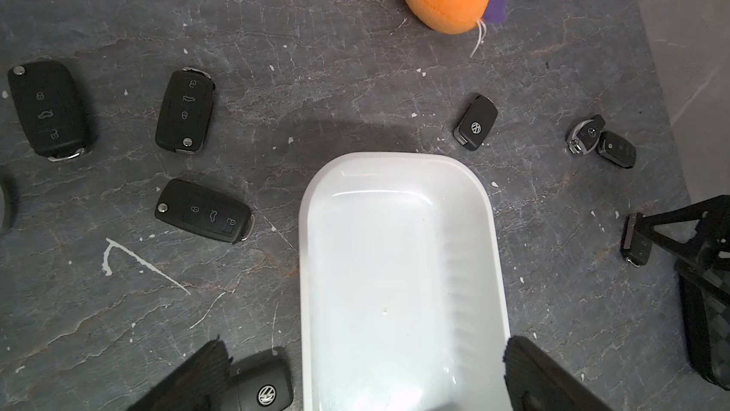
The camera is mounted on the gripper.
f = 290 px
### Seen from the wrist camera, if the VW key at (263,395) were carried over to a box held by the gripper, which way would the VW key at (263,395) move, right or left?
right

### Suppose the picture is rotated 360 degrees. Which side of the gripper would the VW key at (263,395) then be on, right or left?
left

